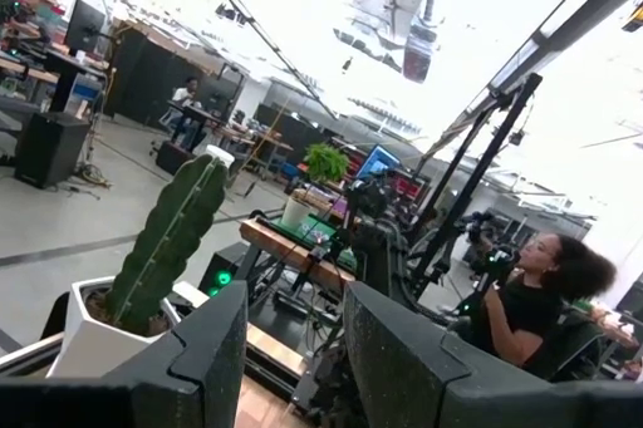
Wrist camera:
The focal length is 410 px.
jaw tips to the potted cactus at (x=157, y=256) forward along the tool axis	33.1 cm
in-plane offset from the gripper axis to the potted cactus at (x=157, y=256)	13.3 cm to the left, then 13.4 cm down
